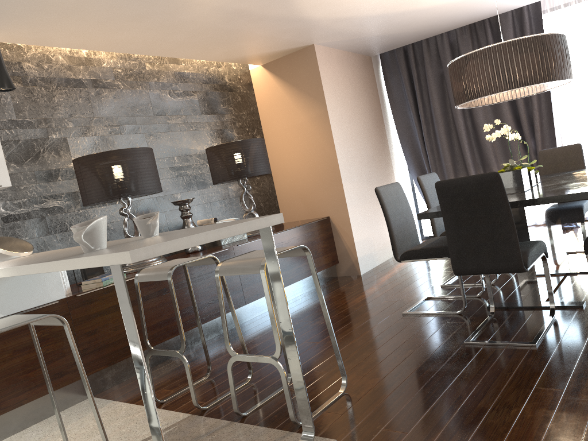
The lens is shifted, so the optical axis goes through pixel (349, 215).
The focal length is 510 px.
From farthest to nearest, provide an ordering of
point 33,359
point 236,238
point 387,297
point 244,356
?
point 236,238, point 387,297, point 33,359, point 244,356

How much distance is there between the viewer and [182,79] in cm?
505

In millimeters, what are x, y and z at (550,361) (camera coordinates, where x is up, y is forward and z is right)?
(-721, 2494, 991)

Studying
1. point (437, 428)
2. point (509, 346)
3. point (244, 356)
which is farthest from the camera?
point (509, 346)

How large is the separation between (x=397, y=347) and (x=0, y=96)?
3363mm

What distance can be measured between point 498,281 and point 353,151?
2337 mm

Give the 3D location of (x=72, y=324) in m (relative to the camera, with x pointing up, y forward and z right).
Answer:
(-0.70, 3.25, -1.78)

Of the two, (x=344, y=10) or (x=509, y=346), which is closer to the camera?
(x=509, y=346)

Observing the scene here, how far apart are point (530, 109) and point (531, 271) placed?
3263 millimetres

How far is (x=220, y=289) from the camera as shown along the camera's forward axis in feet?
8.16

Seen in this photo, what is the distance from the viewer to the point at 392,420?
2.23 m

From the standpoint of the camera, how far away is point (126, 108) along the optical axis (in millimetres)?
4512

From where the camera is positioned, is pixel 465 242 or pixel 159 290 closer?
pixel 465 242

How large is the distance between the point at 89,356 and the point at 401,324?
6.84 feet

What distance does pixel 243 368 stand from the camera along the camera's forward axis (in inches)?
129

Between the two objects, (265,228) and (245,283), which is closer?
(265,228)

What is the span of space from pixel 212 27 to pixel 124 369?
108 inches

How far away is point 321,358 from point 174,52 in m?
3.12

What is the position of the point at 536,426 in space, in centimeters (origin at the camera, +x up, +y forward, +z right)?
(-82, 196, 72)

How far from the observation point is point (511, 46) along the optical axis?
3.15 m

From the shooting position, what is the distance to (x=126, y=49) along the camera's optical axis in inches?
168

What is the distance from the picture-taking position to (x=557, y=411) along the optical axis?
2035 mm

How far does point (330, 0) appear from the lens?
409 cm
